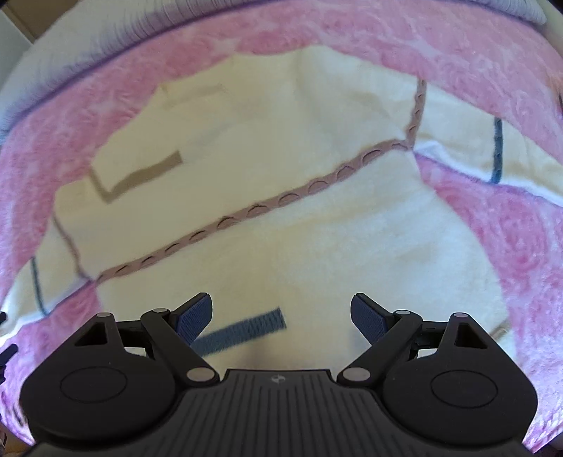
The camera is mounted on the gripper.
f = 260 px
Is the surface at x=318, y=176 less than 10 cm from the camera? No.
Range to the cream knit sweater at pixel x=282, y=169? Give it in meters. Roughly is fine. 0.27 m or so.
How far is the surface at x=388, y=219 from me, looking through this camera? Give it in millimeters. Roughly 242 mm.
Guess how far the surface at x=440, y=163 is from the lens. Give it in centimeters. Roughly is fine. Its depth is about 27 cm.
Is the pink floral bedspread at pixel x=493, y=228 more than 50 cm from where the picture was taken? No.
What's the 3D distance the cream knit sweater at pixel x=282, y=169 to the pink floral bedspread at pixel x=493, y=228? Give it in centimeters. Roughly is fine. Around 26 cm.
